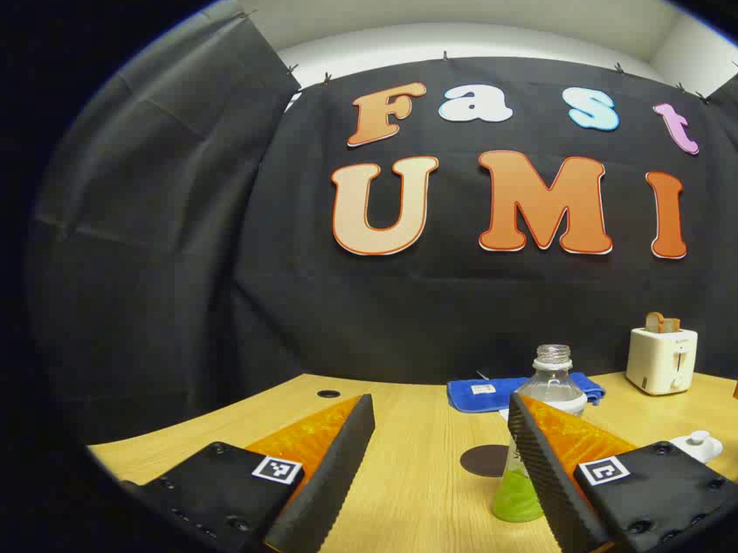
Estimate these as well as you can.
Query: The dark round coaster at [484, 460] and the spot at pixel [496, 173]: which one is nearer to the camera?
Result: The dark round coaster at [484, 460].
